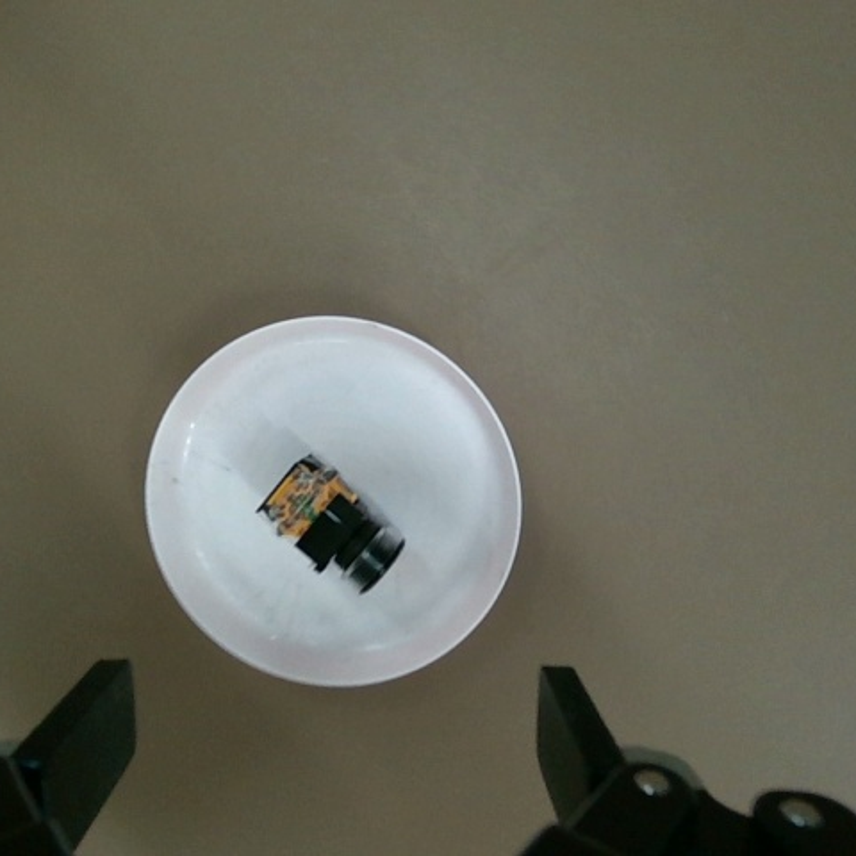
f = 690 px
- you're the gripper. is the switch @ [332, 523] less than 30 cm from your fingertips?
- yes
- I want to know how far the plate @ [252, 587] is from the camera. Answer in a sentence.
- The distance from the camera to the plate @ [252, 587] is 36.1 cm.
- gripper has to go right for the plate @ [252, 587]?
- no
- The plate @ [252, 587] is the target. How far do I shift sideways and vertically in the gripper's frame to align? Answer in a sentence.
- To center the plate @ [252, 587] on the tool axis, the gripper moves 5.8 cm to the left and 4.5 cm down.
